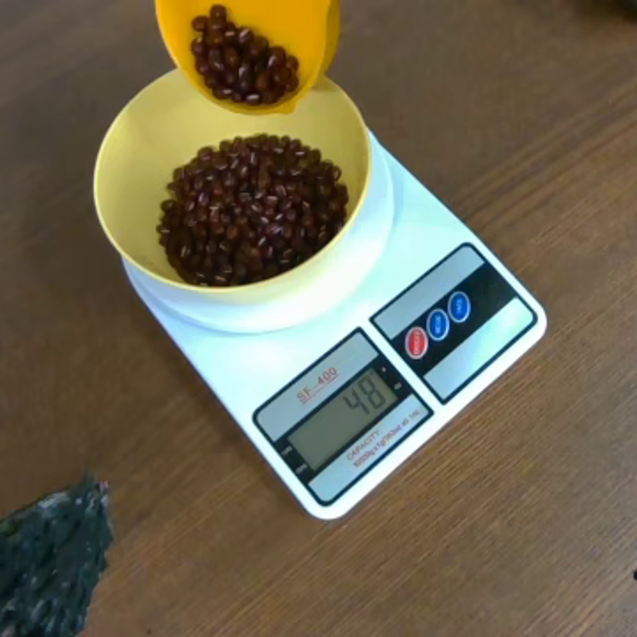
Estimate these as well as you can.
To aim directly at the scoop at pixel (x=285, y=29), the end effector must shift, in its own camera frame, up.
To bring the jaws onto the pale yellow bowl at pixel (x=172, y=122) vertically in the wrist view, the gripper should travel 3.6 cm up.
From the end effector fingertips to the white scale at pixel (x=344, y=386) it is 18.3 cm.
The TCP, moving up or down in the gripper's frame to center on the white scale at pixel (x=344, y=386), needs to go 7.9 cm down.
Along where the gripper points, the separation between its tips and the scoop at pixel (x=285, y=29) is 15.6 cm.
